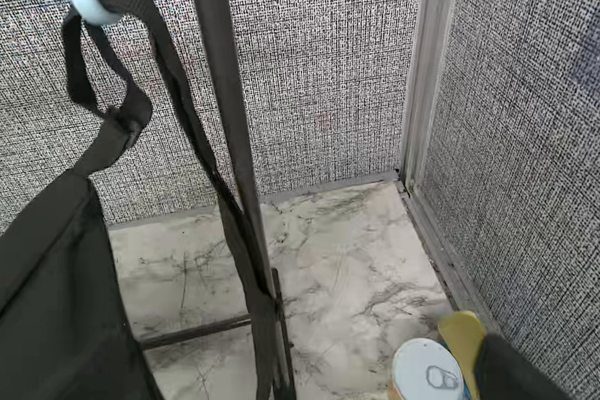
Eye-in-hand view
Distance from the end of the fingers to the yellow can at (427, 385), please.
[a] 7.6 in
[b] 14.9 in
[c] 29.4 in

b

